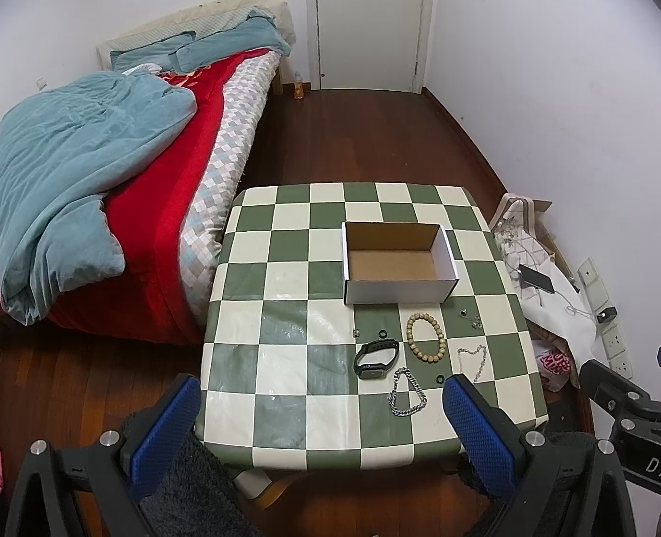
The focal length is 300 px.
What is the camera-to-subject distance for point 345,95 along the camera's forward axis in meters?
2.076

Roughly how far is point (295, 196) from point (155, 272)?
35.0cm

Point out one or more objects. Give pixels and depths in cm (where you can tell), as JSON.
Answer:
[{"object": "wooden bead bracelet", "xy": [426, 337]}, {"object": "thin silver chain", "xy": [473, 362]}, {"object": "closed door", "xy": [368, 27]}, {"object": "empty white cardboard box", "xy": [397, 262], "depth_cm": 53.9}, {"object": "green-and-white checked table", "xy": [289, 396], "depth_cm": 39.6}, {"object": "black smart band", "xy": [376, 358]}]

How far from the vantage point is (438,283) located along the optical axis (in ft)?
1.435

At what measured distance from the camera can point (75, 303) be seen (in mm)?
562

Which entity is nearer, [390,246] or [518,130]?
[390,246]

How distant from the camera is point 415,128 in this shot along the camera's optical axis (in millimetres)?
1751

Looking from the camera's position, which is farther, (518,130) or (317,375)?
(518,130)

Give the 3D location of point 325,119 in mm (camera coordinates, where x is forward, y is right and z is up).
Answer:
(1795, -25, 997)

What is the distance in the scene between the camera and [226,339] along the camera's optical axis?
1.465ft

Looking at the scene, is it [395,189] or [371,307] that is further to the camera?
[395,189]

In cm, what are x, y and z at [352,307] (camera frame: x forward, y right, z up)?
(48.4, 3.6, -6.5)

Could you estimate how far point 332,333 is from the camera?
0.456 meters

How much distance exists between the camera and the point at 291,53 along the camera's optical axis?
6.083 feet

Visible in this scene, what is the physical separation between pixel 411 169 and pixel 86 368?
5.829 feet

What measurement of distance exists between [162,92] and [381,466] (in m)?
1.149

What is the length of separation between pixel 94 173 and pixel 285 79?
203.8cm

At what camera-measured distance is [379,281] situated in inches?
16.95
